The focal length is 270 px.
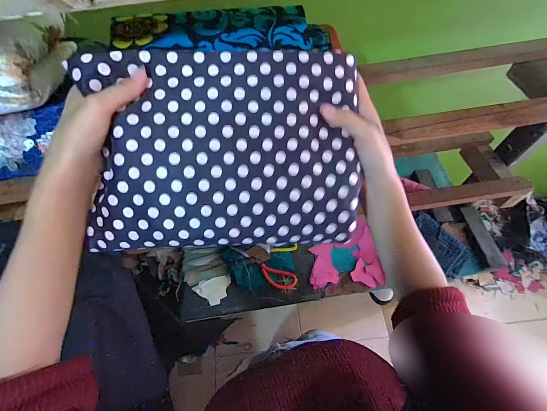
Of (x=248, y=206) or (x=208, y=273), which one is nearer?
(x=248, y=206)

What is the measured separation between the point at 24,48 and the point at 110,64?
0.558 ft

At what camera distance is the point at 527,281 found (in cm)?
124.9

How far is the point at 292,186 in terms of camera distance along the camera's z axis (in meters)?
0.266

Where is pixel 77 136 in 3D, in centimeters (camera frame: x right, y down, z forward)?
(-16.5, -5.8, 22.9)

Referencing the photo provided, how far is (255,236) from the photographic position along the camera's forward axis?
0.275m

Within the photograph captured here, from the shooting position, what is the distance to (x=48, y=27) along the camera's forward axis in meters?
0.360

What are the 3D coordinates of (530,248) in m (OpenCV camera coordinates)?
(1.120, 0.185, 1.189)

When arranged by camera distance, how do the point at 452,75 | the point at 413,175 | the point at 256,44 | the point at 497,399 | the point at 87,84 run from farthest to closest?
the point at 497,399, the point at 413,175, the point at 452,75, the point at 256,44, the point at 87,84

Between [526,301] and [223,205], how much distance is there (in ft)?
5.306

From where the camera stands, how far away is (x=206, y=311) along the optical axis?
2.398 ft

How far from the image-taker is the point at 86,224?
0.270 m

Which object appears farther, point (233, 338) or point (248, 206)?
point (233, 338)

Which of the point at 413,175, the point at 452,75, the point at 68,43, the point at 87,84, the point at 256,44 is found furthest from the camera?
the point at 413,175

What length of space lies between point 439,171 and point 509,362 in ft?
2.775

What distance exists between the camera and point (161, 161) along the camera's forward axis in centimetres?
24.9

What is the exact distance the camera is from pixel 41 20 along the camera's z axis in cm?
35.1

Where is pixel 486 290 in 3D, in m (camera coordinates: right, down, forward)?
(0.990, 0.394, 1.268)

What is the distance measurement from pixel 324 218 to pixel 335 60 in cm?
15.5

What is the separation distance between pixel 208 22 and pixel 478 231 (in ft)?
2.815

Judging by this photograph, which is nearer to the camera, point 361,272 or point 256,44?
point 256,44

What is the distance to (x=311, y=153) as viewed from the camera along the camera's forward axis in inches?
10.61

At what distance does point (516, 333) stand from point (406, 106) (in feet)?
3.331
